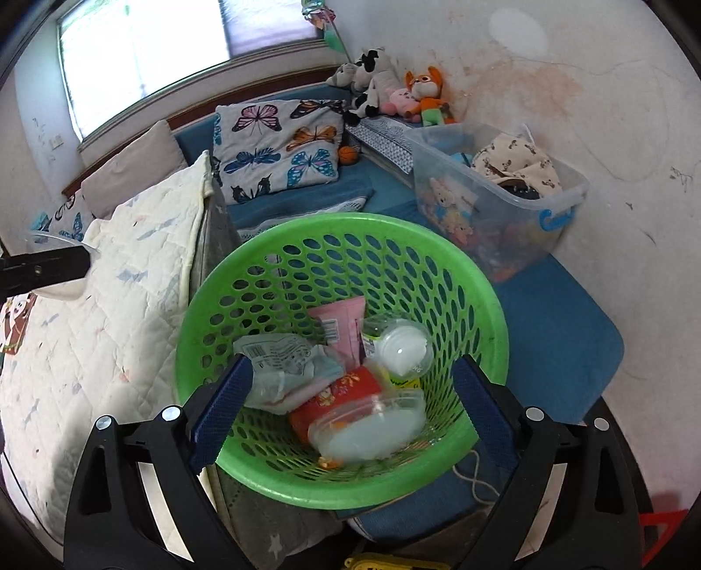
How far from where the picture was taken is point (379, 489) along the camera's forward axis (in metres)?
0.116

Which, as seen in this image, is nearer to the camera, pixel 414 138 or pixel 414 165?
pixel 414 138

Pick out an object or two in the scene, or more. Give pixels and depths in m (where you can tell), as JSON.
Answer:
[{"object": "red cup", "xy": [338, 393], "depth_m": 0.272}, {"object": "small bottle", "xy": [401, 347], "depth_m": 0.291}, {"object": "basket", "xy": [333, 228], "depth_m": 0.289}, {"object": "clear round lid", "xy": [368, 432]}, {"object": "crumpled wrapper", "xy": [281, 364], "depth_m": 0.280}, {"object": "blue mat", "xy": [557, 333], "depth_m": 0.464}]

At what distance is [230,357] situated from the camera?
0.246 metres

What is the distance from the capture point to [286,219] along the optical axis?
85.9cm

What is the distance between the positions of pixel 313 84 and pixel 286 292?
52.41 inches

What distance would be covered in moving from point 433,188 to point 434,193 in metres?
0.013

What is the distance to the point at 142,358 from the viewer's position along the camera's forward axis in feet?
0.635

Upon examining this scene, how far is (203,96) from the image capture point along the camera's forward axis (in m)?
1.289

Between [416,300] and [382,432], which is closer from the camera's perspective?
[382,432]

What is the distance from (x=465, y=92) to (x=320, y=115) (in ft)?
2.034

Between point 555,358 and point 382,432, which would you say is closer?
point 382,432

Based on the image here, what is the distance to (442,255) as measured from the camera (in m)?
0.242

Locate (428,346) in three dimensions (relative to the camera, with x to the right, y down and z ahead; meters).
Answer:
(0.085, 0.071, 0.292)

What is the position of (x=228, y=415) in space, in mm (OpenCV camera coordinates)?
(-46, 48, 83)

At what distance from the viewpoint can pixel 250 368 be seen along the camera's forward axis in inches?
4.27

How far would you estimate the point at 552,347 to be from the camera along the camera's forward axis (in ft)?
1.461

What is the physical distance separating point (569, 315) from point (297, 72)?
185.1cm
